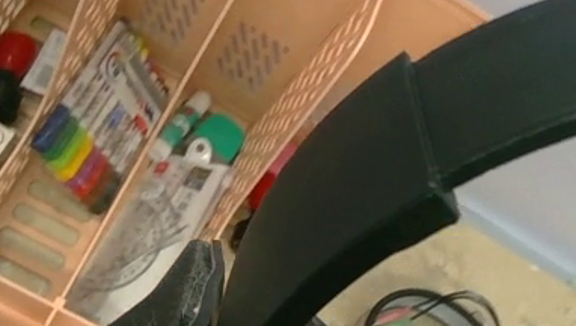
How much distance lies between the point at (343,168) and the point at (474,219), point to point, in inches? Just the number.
27
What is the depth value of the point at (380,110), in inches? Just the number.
3
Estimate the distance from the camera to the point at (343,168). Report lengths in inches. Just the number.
3
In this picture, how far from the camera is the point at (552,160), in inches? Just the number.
25
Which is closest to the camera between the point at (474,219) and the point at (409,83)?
point at (409,83)
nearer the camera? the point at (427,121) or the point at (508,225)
point at (427,121)
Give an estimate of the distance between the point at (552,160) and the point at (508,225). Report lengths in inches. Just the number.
5
